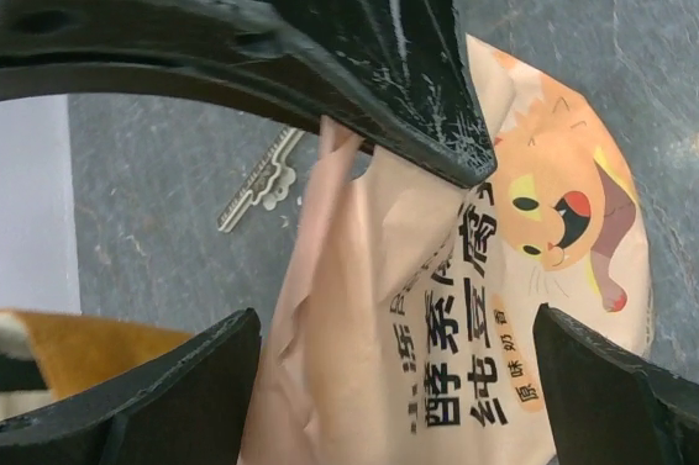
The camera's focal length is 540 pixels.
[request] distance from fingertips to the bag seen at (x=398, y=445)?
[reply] 3.3 cm
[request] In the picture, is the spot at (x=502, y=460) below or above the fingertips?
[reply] below
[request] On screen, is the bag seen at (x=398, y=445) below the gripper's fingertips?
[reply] yes
